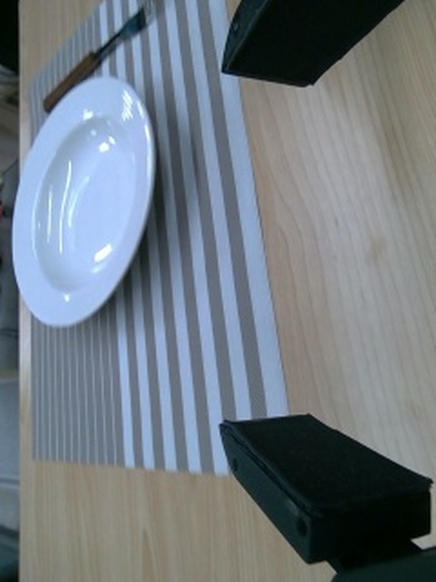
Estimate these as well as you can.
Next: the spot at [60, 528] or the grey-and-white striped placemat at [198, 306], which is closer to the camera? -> the grey-and-white striped placemat at [198, 306]
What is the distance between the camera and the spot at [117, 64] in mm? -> 373 mm
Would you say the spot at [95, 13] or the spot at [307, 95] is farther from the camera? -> the spot at [95, 13]
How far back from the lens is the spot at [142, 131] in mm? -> 281 mm
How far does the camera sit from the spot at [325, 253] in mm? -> 221 mm
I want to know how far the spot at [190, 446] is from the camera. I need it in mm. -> 268 mm
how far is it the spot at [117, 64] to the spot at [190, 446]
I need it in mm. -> 348 mm
